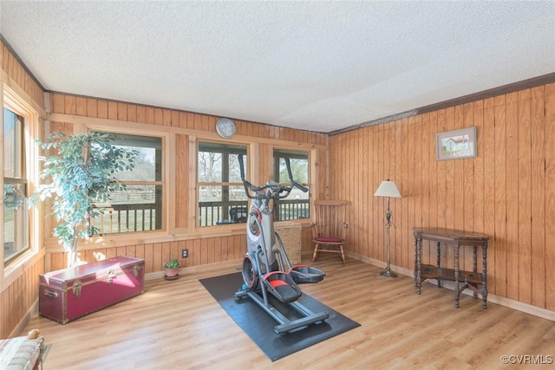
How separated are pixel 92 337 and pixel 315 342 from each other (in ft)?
6.48

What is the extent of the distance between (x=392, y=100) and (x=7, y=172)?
14.4 feet

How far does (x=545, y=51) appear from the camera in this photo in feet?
6.91

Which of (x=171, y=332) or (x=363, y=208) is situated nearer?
(x=171, y=332)

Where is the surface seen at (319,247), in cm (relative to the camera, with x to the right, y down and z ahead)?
(84, 125, 493)

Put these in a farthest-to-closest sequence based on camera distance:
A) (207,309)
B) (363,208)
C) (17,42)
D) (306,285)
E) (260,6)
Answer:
1. (363,208)
2. (306,285)
3. (207,309)
4. (17,42)
5. (260,6)

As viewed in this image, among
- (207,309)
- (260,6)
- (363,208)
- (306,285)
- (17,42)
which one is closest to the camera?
(260,6)

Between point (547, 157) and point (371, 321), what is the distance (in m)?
2.51

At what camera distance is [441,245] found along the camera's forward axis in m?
3.38

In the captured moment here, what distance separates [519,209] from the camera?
2.76m

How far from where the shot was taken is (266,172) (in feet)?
15.0

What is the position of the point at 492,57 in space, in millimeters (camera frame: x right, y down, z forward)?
(1943, -1149, 2215)

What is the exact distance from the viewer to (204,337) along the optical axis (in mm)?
2199

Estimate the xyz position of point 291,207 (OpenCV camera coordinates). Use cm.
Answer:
(30, 47, 515)

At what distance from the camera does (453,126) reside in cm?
331

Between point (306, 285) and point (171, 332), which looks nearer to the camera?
point (171, 332)

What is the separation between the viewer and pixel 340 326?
7.73ft

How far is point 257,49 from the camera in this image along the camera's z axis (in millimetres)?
2113

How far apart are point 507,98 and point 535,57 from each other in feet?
2.41

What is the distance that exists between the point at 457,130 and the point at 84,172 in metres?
4.53

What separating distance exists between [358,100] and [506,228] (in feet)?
7.62

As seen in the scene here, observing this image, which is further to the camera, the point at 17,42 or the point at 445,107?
the point at 445,107

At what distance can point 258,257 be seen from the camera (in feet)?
9.43
